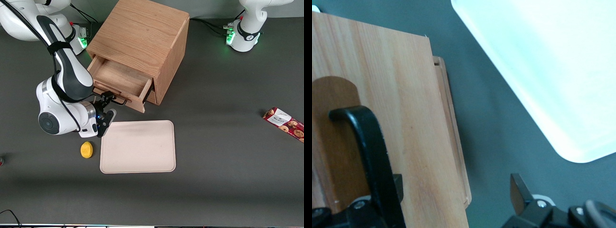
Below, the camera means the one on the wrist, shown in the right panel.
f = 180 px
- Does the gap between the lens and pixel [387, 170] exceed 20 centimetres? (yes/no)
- no
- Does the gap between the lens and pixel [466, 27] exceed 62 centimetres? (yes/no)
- no
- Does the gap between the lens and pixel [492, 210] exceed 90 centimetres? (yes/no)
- no
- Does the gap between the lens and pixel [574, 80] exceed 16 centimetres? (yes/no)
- yes
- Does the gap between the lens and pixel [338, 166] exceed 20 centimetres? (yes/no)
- no
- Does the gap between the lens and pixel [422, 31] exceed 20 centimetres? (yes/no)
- yes
